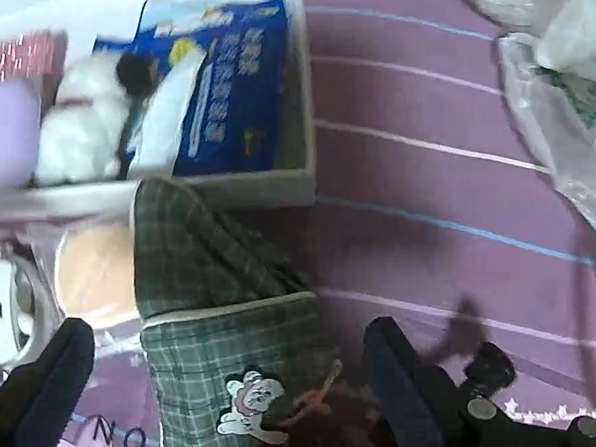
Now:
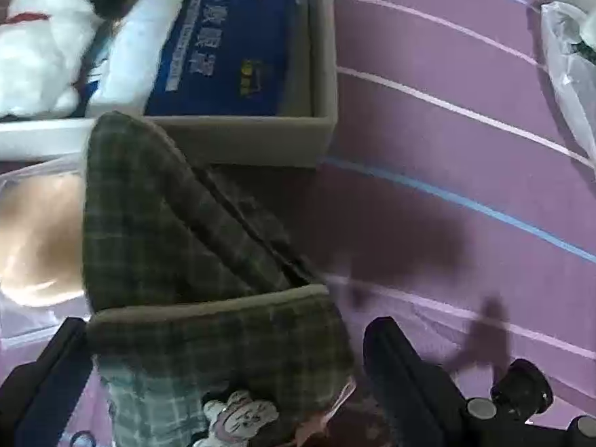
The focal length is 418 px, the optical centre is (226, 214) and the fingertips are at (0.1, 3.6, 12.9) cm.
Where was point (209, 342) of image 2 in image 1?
[226, 333]
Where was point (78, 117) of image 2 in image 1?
[121, 179]
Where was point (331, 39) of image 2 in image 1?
[308, 98]
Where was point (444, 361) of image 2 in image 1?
[427, 354]
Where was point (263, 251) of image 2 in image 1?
[265, 269]
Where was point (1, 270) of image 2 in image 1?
[67, 301]
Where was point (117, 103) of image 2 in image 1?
[151, 167]
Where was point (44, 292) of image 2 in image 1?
[103, 315]
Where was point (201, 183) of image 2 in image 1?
[218, 223]
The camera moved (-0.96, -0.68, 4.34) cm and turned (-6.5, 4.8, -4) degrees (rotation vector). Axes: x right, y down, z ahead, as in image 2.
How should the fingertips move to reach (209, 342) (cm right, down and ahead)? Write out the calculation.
In image 1: (226, 333)
Lens distortion: small
With the camera's turn undone = (226, 333) rotated by (6.5, -4.8, 4) degrees = (185, 282)
Disparity in y = 282 - 342 = -60 px
Pixels from centre = 282 - 214 = 68 px
Depth = (focal length · move down - pixels from centre · move ahead) / disparity = (418 · (-0.68) - 68 · 4.34) / (-60) = (-284.24 - 295.12) / (-60) = -579.36 / (-60) = 9.7 cm
Right of the camera = (x - centre x) · depth / focal length = (209 - 226) · 9.7 / 418 = -0.4 cm
Down from the camera = (y - centre y) · depth / focal length = (342 - 214) · 9.7 / 418 = 3.0 cm
Offset = (right, down, depth) - fingertips = (-0.4, 3.0, 9.7) - (0.1, 3.6, 12.9) = (-0.5, -0.6, -3.2) cm
Between the fingers? maybe
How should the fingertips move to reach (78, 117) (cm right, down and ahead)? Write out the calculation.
In image 1: (121, 179)
Lens distortion: small
With the camera's turn undone = (121, 179) rotated by (6.5, -4.8, 4) degrees = (85, 120)
Disparity in x = 85 - 78 = 7 px, too small to triangulate
Estimated depth ≈ 15.0 cm
Right of the camera ≈ -5.7 cm
Down from the camera ≈ -3.8 cm
Offset = (right, down, depth) - fingertips = (-5.7, -3.8, 15.0) - (0.1, 3.6, 12.9) = (-5.8, -7.4, 2.1) cm
Between the fingers? no
